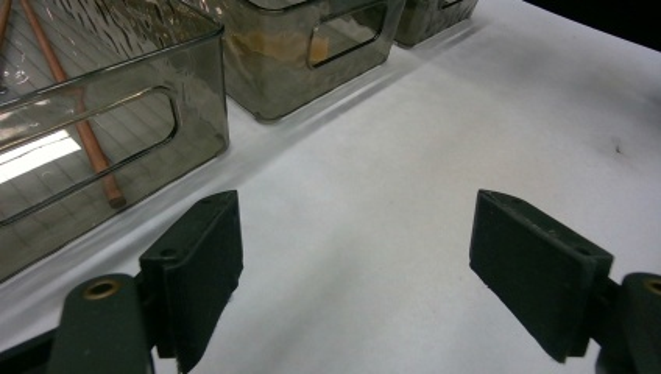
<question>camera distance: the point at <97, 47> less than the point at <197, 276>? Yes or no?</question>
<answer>No.</answer>
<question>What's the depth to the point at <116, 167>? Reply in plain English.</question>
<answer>The point at <116, 167> has a depth from the camera of 15.1 cm.</answer>
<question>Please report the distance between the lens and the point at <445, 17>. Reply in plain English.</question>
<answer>The photo places the point at <445, 17> at a depth of 35.1 cm.</answer>
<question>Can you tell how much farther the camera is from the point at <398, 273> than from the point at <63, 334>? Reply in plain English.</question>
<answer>The front-to-back separation from the point at <63, 334> back to the point at <398, 273> is 12.3 cm.</answer>
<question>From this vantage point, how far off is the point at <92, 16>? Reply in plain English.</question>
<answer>The distance between the lens and the point at <92, 16> is 24.6 cm.</answer>
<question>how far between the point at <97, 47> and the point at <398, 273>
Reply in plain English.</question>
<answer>Measured in 3D, the distance from the point at <97, 47> to the point at <398, 273> is 27.1 cm.</answer>
